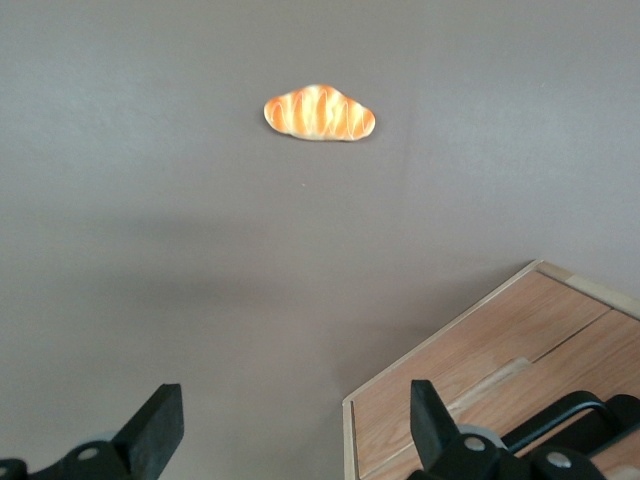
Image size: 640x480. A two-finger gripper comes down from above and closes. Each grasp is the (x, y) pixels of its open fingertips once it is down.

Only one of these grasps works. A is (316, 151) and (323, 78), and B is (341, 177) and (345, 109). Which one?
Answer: A

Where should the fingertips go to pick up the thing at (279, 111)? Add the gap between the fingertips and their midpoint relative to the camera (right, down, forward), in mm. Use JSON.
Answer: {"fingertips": [[319, 149], [321, 79]], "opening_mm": 84, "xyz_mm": [-3, -162, 482]}

